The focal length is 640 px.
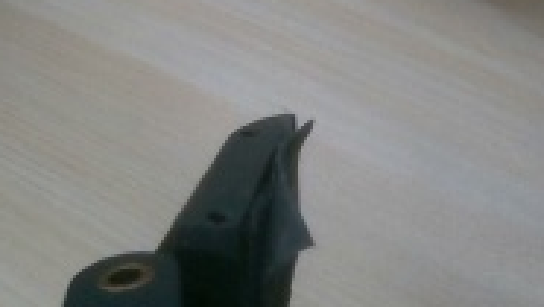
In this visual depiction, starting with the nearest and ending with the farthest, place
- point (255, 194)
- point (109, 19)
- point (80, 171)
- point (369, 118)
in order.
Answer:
point (255, 194) → point (369, 118) → point (80, 171) → point (109, 19)

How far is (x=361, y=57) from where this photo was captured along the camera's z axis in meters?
0.18

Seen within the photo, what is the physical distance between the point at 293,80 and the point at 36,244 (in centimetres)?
8.6

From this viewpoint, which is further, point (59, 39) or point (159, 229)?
point (59, 39)

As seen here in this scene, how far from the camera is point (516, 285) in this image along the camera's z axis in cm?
14.3

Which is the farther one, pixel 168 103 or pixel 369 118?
pixel 168 103

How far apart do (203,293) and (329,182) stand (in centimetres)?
9.9

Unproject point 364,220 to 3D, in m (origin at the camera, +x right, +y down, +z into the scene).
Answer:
(0.024, 0.017, 0.163)

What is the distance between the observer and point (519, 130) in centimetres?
15.8

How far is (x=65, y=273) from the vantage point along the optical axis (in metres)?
0.19

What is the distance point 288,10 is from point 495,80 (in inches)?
2.77

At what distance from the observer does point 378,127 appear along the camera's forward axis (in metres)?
0.17

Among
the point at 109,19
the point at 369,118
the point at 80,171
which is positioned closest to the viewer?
the point at 369,118

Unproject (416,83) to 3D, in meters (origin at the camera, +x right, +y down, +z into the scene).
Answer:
(0.041, -0.020, 0.174)

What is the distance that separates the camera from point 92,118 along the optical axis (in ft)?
0.68

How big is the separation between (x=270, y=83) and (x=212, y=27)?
32 millimetres

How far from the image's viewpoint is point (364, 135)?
0.17 m

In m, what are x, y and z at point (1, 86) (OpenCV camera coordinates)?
(-0.088, -0.023, 0.227)

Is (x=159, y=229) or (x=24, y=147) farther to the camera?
(x=24, y=147)

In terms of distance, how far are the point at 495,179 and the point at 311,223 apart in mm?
49

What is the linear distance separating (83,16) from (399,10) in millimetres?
111

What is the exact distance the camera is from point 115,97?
0.21 m

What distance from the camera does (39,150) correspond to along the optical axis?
0.21 metres
